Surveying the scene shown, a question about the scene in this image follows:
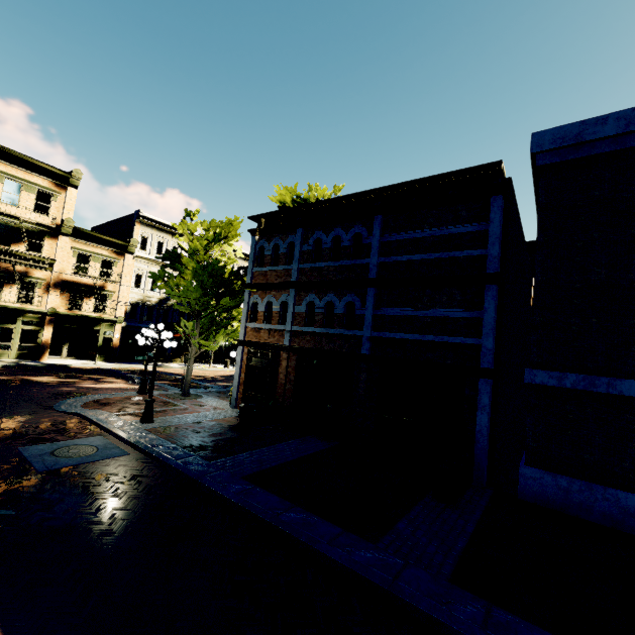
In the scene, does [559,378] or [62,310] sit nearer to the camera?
[559,378]

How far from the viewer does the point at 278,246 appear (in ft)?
52.0

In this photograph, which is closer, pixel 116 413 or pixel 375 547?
pixel 375 547

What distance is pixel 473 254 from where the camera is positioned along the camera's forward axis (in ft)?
33.8

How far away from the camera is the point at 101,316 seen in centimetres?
2834

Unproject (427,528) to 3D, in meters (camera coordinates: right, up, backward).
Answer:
(2.28, -4.37, -6.69)

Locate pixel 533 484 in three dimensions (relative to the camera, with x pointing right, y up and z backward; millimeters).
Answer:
(5779, -4453, -8666)

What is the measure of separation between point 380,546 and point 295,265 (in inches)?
437

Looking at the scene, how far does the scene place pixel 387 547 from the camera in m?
5.87

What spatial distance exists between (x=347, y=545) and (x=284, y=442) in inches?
228

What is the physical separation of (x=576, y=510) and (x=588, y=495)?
1.57 ft

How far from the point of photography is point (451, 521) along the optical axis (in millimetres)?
7093

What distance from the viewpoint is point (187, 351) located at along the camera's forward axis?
35.7 meters

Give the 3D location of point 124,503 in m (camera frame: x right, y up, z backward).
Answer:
(-3.98, -3.84, -6.63)

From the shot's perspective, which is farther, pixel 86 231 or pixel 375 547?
pixel 86 231

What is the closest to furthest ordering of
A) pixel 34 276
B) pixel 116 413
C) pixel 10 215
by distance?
1. pixel 116 413
2. pixel 10 215
3. pixel 34 276

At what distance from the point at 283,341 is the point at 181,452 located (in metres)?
6.46

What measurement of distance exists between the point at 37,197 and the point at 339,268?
26115mm

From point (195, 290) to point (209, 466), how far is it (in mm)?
10229

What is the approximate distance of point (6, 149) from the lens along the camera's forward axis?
22.7 metres

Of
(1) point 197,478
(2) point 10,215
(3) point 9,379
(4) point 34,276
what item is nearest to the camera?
(1) point 197,478

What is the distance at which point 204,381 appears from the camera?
24.8 m

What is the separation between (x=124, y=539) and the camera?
5.50 m
